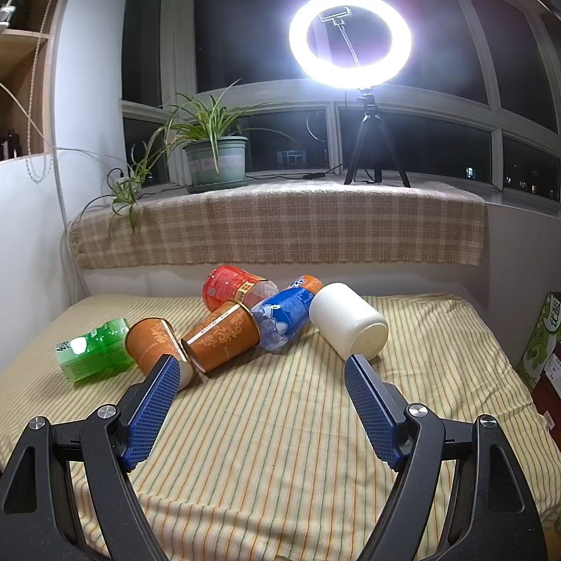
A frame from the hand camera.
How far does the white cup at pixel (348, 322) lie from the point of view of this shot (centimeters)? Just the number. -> 29.1
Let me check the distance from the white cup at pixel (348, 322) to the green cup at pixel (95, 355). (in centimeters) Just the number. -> 32.4
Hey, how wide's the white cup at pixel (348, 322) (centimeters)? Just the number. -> 6.9
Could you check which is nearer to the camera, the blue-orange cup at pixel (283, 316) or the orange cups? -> orange cups
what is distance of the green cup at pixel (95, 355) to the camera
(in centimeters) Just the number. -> 29.3
